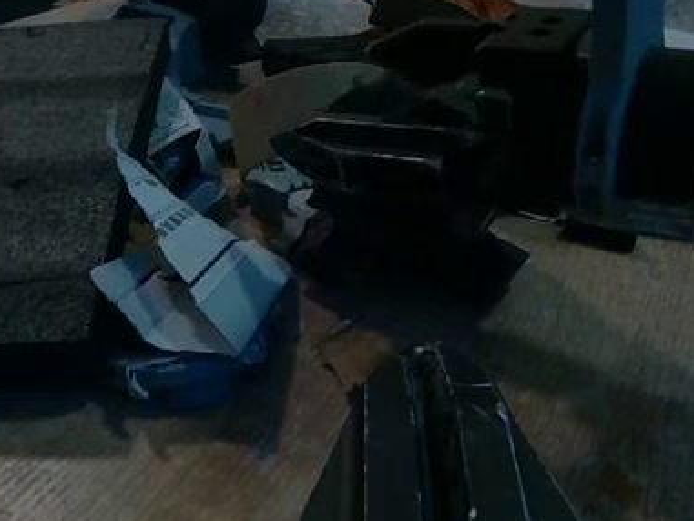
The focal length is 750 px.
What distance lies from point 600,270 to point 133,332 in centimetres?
18.9

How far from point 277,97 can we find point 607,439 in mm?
182

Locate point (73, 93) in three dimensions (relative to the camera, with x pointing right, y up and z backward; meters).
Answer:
(-0.118, 0.072, -0.327)

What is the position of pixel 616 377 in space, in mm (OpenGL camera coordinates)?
(92, -40, -252)

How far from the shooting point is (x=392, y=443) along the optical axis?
0.267 ft

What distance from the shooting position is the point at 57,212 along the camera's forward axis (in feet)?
0.855

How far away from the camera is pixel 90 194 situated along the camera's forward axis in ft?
0.879

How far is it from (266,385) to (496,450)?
173mm

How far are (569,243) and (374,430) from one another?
0.861ft

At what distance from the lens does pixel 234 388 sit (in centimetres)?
24.1

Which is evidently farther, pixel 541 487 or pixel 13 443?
pixel 13 443

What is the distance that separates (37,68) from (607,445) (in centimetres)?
29.1

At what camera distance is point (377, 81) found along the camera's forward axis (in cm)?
25.7

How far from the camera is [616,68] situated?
0.203m

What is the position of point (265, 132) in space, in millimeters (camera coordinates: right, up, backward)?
(-34, 53, -313)

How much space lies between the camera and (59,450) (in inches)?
8.53

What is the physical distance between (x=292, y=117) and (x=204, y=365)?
0.119 meters

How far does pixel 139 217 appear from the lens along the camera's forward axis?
0.893 ft

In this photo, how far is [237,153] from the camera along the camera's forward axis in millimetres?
325

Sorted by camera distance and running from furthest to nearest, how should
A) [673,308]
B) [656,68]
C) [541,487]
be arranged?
[673,308]
[656,68]
[541,487]

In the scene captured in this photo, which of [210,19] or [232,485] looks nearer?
[232,485]

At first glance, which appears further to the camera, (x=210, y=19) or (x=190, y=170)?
(x=210, y=19)

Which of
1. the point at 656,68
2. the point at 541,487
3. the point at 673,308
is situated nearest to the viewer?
the point at 541,487
